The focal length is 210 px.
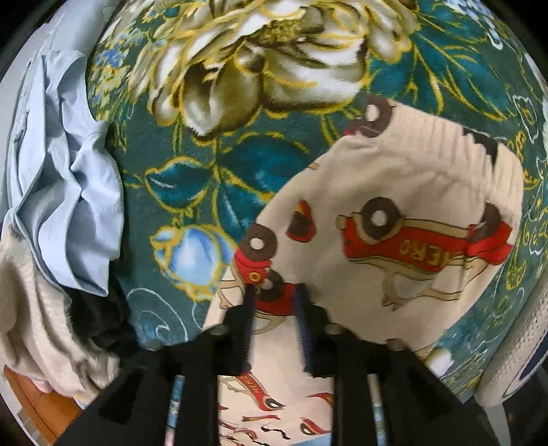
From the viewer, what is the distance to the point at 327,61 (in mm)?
83

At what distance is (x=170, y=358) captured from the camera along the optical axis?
60mm

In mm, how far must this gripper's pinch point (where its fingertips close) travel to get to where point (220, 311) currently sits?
50

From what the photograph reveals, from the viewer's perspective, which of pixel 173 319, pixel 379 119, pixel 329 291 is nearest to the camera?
pixel 379 119

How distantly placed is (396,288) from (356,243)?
0.036 metres

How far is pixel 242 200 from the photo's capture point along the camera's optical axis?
0.119 metres

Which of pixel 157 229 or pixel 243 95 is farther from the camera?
pixel 157 229

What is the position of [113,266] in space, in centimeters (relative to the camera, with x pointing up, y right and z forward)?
(-3.5, -17.0, 17.5)

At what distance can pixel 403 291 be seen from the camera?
0.330 ft

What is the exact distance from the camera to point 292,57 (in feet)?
0.284

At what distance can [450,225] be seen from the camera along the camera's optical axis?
0.082 metres

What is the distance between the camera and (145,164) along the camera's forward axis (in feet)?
0.419

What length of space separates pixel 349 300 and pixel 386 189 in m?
0.065

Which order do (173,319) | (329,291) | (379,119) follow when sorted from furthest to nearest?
1. (173,319)
2. (329,291)
3. (379,119)

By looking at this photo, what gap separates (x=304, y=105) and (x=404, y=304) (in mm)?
124

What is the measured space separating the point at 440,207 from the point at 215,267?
0.141 m

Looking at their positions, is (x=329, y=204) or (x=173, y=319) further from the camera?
(x=173, y=319)

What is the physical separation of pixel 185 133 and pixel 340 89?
95 mm

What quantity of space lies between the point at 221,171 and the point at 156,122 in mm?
67

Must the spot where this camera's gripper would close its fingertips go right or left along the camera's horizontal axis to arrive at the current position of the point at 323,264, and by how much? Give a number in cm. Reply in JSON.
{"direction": "right", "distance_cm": 2.7}

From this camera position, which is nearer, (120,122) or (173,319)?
(120,122)

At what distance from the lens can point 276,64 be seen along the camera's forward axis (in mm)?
90

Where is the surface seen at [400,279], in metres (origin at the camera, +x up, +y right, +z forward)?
(-0.025, 0.071, 0.100)

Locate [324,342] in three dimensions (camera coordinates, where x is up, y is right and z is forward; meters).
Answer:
(-0.042, 0.020, 0.072)

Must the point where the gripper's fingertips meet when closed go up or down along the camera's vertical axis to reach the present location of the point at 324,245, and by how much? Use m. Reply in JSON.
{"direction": "up", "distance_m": 0.030}

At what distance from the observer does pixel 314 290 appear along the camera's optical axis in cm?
11.9

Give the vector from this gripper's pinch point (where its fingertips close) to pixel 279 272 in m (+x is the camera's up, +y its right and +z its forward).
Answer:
(0.014, 0.003, -0.006)
